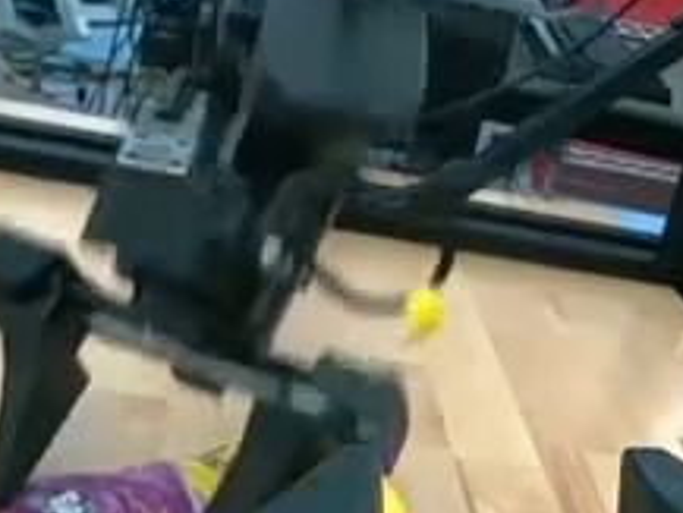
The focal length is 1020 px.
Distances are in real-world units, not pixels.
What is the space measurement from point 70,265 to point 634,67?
0.521 m

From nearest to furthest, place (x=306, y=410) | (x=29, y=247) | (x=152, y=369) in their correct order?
(x=306, y=410), (x=29, y=247), (x=152, y=369)

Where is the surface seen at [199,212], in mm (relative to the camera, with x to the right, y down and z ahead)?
(-46, -14, 349)

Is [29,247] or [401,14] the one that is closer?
[401,14]

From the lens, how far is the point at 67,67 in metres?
3.495

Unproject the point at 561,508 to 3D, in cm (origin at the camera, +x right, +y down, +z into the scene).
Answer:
(10.7, 12.2, 48.0)

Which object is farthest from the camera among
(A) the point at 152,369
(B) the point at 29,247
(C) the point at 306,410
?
(A) the point at 152,369

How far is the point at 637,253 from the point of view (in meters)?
0.841

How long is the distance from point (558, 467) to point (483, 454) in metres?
0.041

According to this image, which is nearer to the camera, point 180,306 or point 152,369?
point 180,306

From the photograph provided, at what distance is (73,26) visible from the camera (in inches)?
135.54

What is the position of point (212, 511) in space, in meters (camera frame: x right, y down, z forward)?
(-0.045, 0.090, 0.362)

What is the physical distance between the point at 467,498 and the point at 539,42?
0.958m

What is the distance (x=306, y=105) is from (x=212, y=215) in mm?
48

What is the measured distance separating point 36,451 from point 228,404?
122 mm

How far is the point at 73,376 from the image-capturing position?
412 millimetres

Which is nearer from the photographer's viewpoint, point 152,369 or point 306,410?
point 306,410

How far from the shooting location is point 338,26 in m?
0.353

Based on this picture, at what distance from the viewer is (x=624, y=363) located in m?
0.660

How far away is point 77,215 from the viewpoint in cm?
70.6

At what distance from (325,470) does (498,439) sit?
0.450 m

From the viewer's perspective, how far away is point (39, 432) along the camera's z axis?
0.393 meters

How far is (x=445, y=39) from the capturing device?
4.045 ft
